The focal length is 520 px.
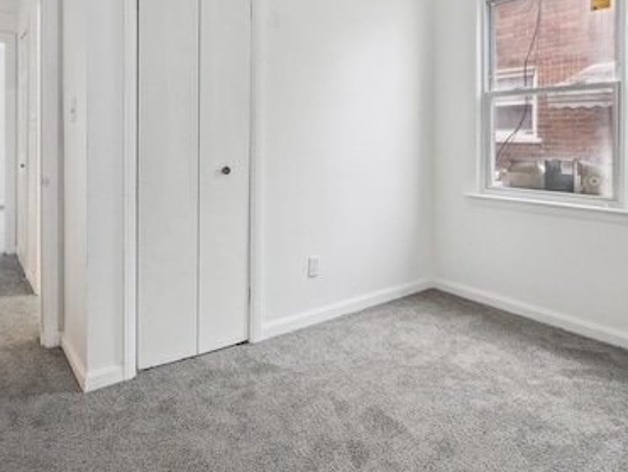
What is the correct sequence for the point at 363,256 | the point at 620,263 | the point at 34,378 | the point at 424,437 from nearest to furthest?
1. the point at 424,437
2. the point at 34,378
3. the point at 620,263
4. the point at 363,256

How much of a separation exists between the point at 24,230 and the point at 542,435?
13.8ft

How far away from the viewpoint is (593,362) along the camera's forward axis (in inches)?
112

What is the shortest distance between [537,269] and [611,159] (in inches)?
31.3

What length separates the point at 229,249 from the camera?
2.85m

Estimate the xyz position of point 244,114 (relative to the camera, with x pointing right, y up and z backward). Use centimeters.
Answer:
(-38, 67, -277)

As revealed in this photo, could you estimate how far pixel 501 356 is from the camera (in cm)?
290

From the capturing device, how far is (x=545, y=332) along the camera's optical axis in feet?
10.6

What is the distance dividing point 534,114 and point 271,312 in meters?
2.08

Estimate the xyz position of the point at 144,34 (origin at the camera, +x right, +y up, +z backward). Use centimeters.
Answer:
(-82, 97, -236)

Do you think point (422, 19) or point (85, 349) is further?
point (422, 19)

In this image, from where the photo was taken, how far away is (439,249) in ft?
13.1

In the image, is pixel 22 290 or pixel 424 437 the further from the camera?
pixel 22 290

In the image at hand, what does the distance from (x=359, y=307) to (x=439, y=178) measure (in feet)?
3.78

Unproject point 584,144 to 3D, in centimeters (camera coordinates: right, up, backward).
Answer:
(159, 55, -313)

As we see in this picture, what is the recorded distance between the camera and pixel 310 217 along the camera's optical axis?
320 centimetres

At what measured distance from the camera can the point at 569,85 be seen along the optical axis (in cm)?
312

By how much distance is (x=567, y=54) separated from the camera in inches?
123

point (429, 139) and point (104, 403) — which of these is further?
point (429, 139)

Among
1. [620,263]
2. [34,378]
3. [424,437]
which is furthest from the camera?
[620,263]

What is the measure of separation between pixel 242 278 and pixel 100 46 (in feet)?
4.64

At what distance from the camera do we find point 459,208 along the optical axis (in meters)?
3.79

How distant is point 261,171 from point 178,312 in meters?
0.87
